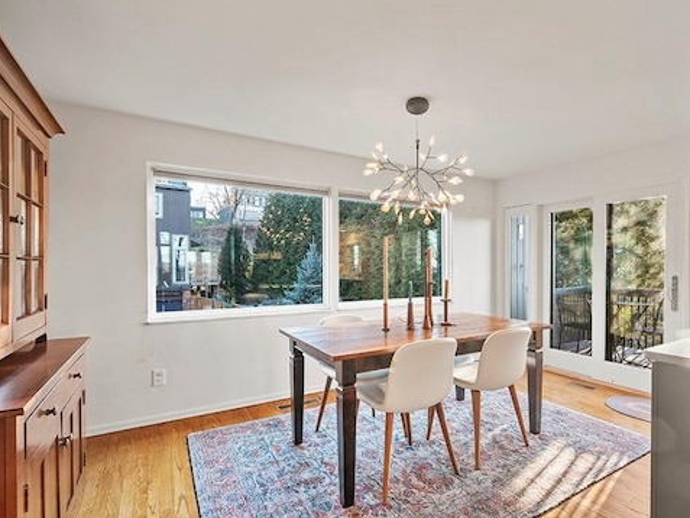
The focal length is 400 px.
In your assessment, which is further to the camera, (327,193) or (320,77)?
(327,193)

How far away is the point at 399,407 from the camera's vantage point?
2108 mm

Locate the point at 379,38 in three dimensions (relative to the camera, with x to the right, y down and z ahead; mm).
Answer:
(187, -1117, 2040)

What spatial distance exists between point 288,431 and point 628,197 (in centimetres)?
379

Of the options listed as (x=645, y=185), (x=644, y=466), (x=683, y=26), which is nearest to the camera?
(x=683, y=26)

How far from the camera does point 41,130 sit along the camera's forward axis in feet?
7.52

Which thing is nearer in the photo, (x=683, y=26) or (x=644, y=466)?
(x=683, y=26)

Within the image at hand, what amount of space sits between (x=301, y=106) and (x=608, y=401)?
11.8 feet

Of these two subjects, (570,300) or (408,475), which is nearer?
(408,475)

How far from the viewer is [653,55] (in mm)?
2056

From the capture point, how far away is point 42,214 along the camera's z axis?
235 centimetres

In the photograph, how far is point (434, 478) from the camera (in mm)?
2250

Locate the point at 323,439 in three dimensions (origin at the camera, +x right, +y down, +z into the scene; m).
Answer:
(-0.14, 1.28, 2.85)

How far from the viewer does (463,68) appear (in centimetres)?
229

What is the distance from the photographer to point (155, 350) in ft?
11.0

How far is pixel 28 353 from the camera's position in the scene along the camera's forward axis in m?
2.12

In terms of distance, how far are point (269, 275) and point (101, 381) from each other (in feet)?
5.00

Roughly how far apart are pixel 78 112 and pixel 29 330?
5.90 feet

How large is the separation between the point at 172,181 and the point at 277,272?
3.90 feet

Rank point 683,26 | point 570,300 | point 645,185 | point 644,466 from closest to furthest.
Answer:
point 683,26
point 644,466
point 645,185
point 570,300

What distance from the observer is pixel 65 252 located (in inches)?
122

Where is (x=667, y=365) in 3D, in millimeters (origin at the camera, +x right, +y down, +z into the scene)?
(968, 319, 1099)

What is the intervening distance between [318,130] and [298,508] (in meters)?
2.74
